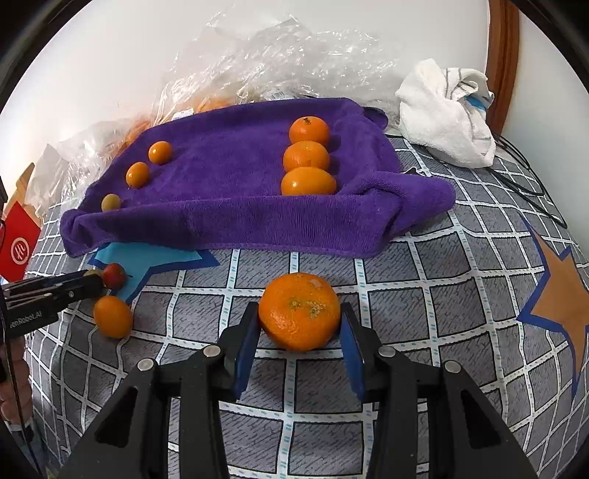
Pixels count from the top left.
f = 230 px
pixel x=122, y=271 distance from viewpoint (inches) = 6.0
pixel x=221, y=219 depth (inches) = 5.8
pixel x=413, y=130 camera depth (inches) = 8.1
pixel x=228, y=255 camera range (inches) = 6.3
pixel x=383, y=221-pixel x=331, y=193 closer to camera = pixel x=383, y=221
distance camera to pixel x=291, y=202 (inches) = 5.4
